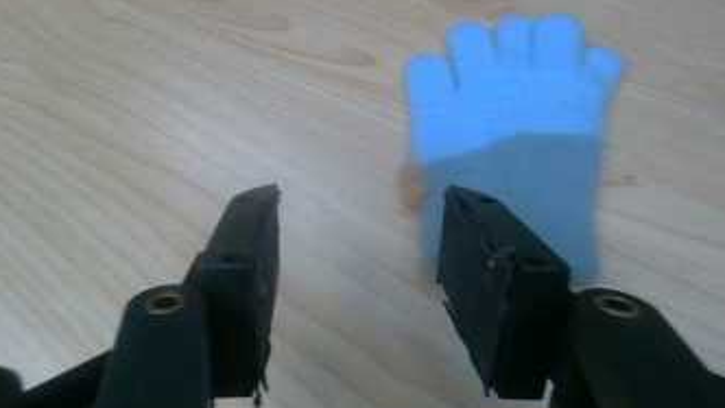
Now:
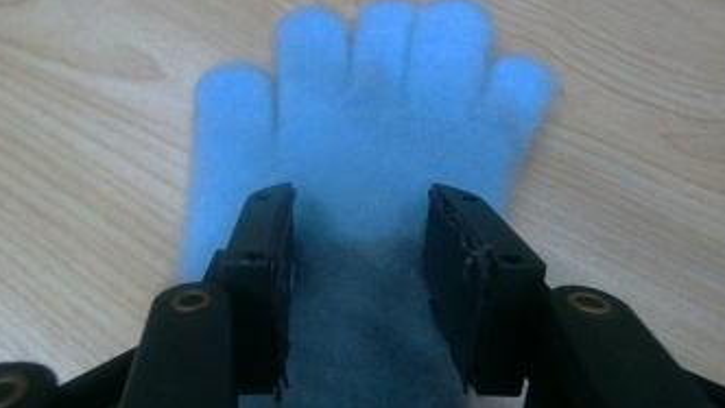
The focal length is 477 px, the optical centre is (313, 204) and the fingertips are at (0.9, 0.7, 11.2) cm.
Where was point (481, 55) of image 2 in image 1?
[577, 44]
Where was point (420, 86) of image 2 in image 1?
[542, 61]
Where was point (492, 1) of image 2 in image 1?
[577, 13]
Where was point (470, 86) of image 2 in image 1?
[571, 58]
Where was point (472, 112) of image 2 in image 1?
[577, 73]
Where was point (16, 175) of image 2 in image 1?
[300, 117]
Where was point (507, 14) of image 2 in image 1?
[588, 20]
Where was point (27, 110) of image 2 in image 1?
[299, 83]
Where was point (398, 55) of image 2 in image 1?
[525, 46]
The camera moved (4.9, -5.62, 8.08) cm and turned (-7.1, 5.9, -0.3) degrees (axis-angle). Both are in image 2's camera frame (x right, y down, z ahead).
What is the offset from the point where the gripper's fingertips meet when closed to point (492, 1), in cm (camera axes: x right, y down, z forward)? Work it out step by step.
In image 1: (577, 13)
Lens distortion: small
With the camera's turn undone = (577, 13) rotated by (7.1, -5.9, 0.3) degrees = (530, -46)
Disparity in y = -46 - 1 = -47 px
Pixels from centre = -46 - 204 = -250 px
Depth = (focal length * move down - pixels from centre * move ahead) / disparity = (477 * (-5.62) - (-250) * 8.08) / (-47) = (-2680.74 - (-2020)) / (-47) = -660.74 / (-47) = 14.1 cm
Right of the camera = (x - centre x) * depth / focal length = (492 - 313) * 14.1 / 477 = 5.3 cm
Down from the camera = (y - centre y) * depth / focal length = (1 - 204) * 14.1 / 477 = -6.0 cm
From the fingertips = (right, down, depth) - fingertips = (5.3, -6.0, 14.1) - (0.9, 0.7, 11.2) = (4.4, -6.7, 2.9) cm
If I closed now, would that point be between the fingertips? no
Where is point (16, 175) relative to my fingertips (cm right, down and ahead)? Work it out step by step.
In image 1: (300, 117)
Lens distortion: small
With the camera's turn undone = (300, 117) rotated by (7.1, -5.9, 0.3) degrees = (250, 53)
Disparity in x = 250 - 16 = 234 px
Pixels from centre = 250 - 313 = -63 px
Depth = (focal length * move right - pixels from centre * move ahead) / disparity = (477 * 4.9 - (-63) * 8.08) / 234 = (2337.3 - (-509.04)) / 234 = 2846.34 / 234 = 12.2 cm
Right of the camera = (x - centre x) * depth / focal length = (16 - 313) * 12.2 / 477 = -7.6 cm
Down from the camera = (y - centre y) * depth / focal length = (175 - 204) * 12.2 / 477 = -0.7 cm
From the fingertips = (right, down, depth) - fingertips = (-7.6, -0.7, 12.2) - (0.9, 0.7, 11.2) = (-8.5, -1.4, 1.0) cm
If I closed now, would that point be between the fingertips? no
